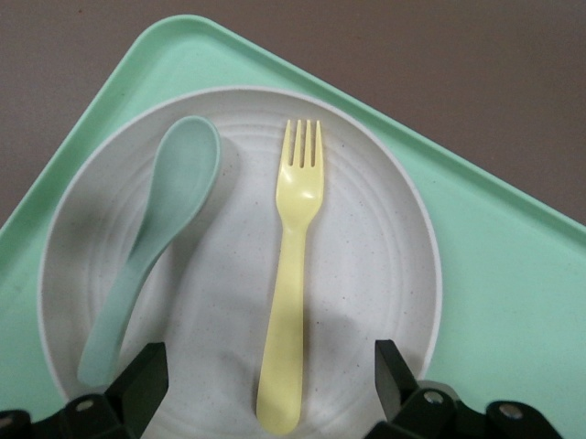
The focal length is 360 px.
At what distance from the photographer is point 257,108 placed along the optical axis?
0.187 metres

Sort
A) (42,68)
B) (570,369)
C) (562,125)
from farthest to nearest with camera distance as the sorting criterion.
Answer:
(42,68), (562,125), (570,369)

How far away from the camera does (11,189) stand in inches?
8.52

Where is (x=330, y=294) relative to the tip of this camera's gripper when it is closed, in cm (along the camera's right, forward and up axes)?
(2.9, 1.9, 2.1)

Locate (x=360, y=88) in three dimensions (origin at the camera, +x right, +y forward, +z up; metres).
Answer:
(0.038, 0.208, 0.078)

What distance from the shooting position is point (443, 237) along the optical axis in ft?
0.615

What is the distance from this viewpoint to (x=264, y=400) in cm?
17.3

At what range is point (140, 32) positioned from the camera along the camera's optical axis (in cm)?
22.6

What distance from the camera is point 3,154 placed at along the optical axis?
22.1 centimetres

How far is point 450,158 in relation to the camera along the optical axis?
0.182m

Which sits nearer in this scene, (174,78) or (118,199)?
(118,199)

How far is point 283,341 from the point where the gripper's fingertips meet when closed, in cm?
1.3

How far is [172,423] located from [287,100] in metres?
0.175

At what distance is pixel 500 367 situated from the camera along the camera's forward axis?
0.175 metres

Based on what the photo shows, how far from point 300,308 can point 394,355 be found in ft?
0.183

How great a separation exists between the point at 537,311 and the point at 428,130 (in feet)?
0.363

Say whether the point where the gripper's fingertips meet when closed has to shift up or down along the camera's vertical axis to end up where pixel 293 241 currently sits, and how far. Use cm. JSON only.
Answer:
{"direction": "up", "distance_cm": 4.9}

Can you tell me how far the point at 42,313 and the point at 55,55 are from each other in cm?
16.7

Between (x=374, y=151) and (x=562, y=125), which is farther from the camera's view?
(x=562, y=125)

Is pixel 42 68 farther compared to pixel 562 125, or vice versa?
pixel 42 68

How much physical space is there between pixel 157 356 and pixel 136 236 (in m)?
0.063

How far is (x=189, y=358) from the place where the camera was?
0.186 meters

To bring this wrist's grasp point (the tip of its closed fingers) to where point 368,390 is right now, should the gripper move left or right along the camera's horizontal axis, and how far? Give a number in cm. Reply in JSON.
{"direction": "right", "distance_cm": 4.7}

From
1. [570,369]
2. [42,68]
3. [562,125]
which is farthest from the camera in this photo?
[42,68]

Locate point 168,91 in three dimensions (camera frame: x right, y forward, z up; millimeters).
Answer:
(-77, 213, 78)

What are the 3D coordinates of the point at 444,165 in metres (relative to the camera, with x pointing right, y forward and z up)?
(0.080, 0.188, 0.030)

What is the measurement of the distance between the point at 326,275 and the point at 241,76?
12.8 cm
